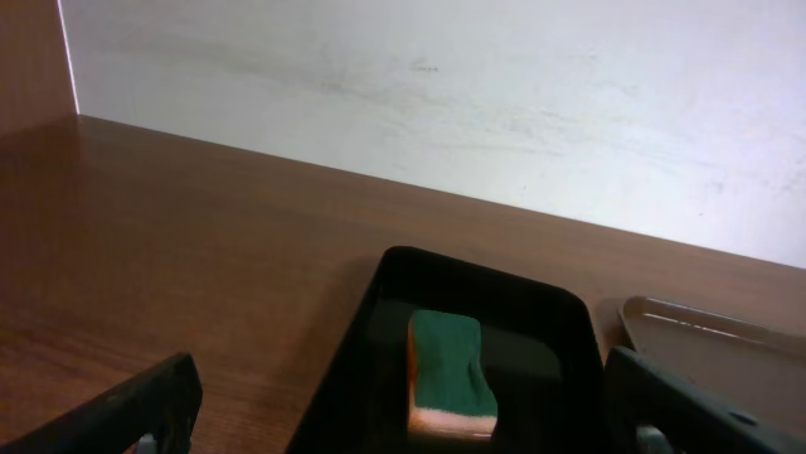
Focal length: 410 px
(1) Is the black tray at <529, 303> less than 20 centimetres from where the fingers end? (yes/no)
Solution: no
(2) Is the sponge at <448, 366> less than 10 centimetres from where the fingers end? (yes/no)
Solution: no
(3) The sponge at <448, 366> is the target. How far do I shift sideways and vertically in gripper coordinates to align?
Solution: 3.2 centimetres to the right and 14.5 centimetres down
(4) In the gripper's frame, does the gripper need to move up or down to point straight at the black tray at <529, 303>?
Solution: down
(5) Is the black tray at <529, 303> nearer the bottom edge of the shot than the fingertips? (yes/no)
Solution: no
